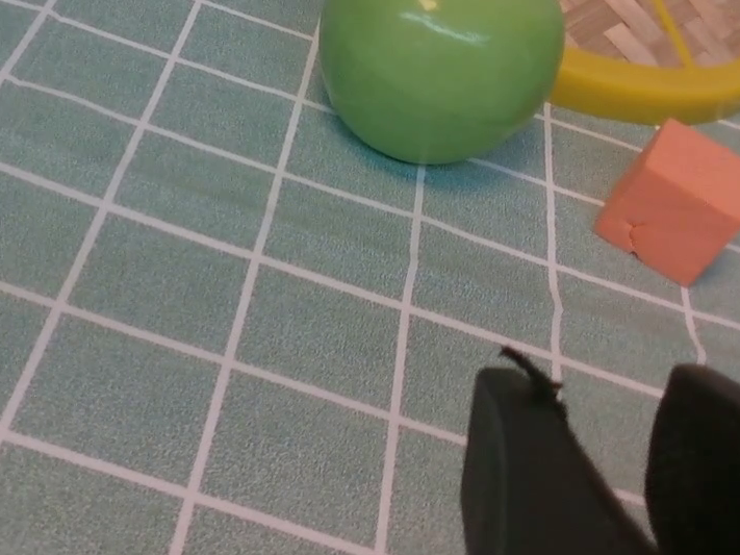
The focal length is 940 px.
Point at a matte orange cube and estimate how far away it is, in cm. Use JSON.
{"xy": [674, 211], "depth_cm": 30.9}
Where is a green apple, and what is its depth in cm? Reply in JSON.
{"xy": [443, 24], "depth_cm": 28.3}
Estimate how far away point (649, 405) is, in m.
0.283
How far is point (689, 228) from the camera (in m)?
0.309
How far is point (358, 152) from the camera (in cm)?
32.6
